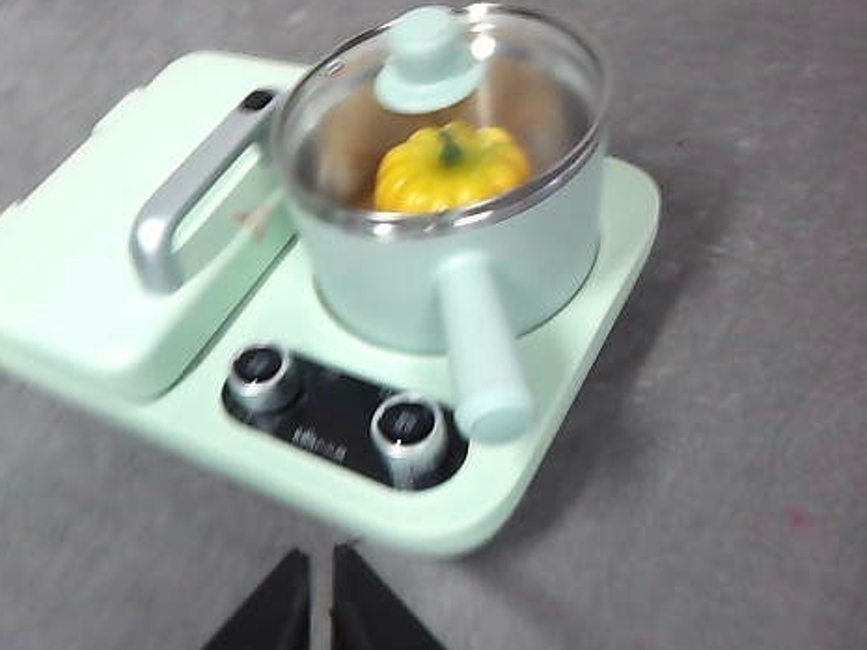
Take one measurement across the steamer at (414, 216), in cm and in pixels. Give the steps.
True size ≈ 15.2 cm
Endpoints: (288, 205), (598, 232)
Size in pixels = √((598 − 288)² + (232 − 205)²) = 311 px
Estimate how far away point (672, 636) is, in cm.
36.5
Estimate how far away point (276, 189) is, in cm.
48.2
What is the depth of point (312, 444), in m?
0.404
